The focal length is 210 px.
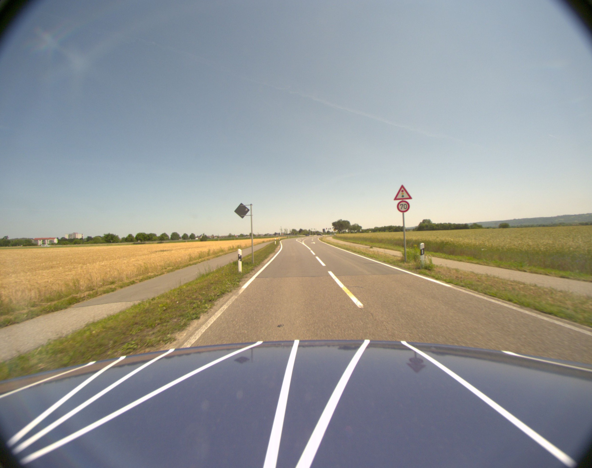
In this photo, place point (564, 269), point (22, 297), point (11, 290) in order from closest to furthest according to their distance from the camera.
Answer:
point (22, 297) < point (11, 290) < point (564, 269)

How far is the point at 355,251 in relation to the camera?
17476mm

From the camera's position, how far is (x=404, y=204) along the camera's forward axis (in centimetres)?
994

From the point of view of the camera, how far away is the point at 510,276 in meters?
8.61

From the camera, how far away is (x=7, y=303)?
652cm

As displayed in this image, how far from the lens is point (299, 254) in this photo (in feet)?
55.6

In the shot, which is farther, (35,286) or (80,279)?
(80,279)

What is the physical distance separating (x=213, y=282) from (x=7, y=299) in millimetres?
6326

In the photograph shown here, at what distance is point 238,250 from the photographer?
3163cm

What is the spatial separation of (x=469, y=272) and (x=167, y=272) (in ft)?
55.4

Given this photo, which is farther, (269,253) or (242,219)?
(269,253)

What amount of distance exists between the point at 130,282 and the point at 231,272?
6.09 m

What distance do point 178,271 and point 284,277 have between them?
9690 mm

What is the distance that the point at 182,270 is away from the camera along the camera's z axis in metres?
14.6

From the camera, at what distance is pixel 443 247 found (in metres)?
16.9

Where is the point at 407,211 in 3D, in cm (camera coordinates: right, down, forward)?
(629, -143, 1186)

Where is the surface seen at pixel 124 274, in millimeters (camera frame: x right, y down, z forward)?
(-9308, 2051, 11232)

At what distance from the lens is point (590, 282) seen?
718cm

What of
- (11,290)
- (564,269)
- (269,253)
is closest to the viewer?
(11,290)

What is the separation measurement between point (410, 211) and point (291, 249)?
13.3 metres

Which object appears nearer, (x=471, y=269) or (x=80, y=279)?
(x=80, y=279)

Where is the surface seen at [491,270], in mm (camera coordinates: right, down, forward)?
(9430, 1664, 10107)

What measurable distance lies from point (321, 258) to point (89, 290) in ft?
38.1
